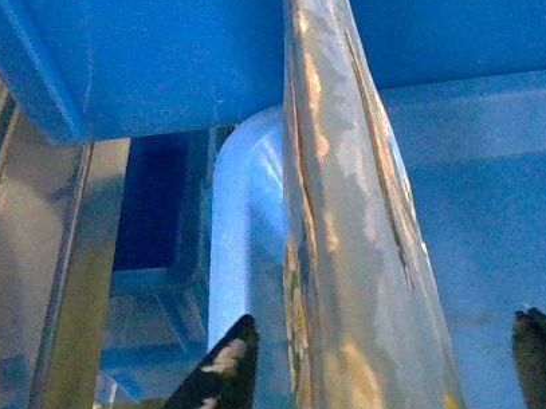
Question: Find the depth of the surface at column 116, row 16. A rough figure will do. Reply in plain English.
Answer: From the viewpoint of this photo, the surface at column 116, row 16 is 20 cm away.

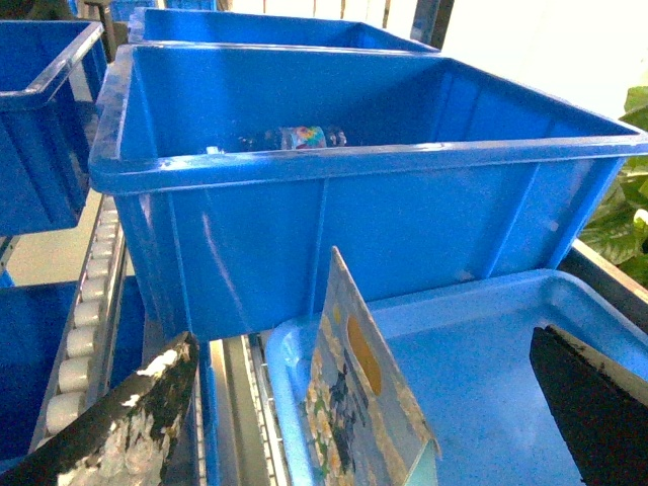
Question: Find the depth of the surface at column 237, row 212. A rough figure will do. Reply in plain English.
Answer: From the viewpoint of this photo, the surface at column 237, row 212 is 27 cm away.

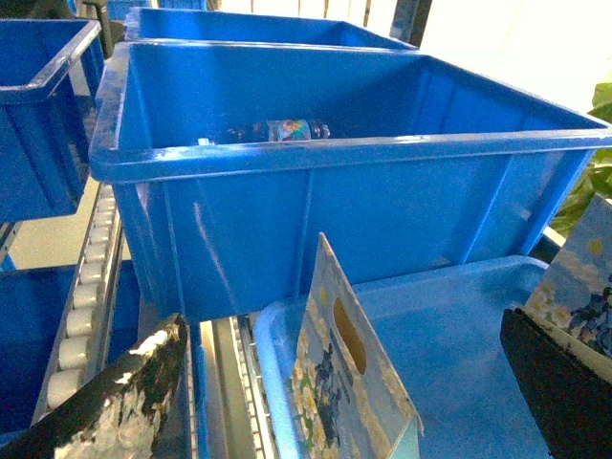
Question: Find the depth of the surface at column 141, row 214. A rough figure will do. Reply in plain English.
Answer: From the viewpoint of this photo, the surface at column 141, row 214 is 25 cm away.

